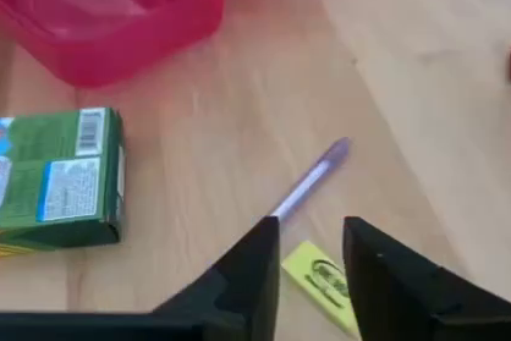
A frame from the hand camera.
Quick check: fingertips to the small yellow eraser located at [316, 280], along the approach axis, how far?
6.3 cm

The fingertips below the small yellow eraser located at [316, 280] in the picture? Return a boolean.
False

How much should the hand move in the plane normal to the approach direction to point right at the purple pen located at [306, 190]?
0.9 cm to the right, 3.7 cm down

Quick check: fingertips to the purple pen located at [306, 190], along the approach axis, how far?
10.8 cm

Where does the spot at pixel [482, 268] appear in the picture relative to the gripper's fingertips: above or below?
Below

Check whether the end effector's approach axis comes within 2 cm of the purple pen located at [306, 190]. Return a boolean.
False

